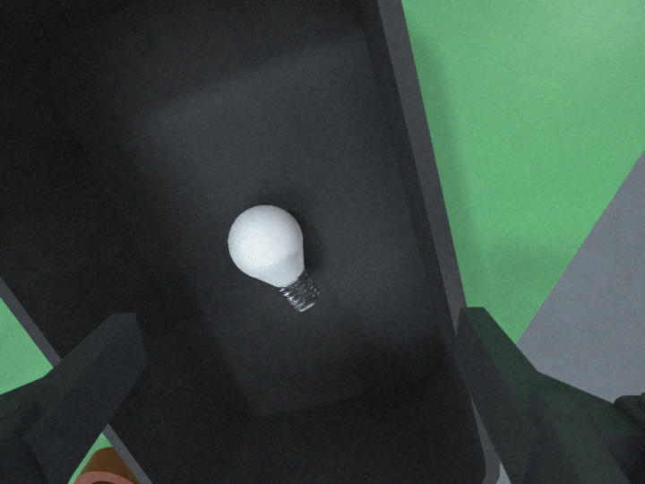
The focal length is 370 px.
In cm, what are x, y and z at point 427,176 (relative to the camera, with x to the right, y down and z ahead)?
(3.0, -1.9, 10.7)

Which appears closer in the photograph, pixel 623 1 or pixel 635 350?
pixel 623 1

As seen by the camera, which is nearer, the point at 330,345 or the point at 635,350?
the point at 330,345

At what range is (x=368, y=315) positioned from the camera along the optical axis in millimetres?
213

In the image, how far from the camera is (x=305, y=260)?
20.2cm

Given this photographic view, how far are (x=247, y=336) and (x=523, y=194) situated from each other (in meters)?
0.17

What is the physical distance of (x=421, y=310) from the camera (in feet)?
0.69

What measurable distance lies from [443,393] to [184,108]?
0.20 meters

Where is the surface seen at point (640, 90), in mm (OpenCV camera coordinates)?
(139, -66, 163)

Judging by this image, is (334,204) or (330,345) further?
(330,345)

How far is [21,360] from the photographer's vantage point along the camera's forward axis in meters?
0.25

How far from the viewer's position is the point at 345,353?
0.23 metres

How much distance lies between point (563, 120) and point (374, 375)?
0.555ft

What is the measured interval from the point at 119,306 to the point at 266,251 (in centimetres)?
8.1

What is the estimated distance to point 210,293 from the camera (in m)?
0.21

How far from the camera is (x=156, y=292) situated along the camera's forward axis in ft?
0.69

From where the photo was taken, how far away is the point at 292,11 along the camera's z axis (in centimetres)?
15.6
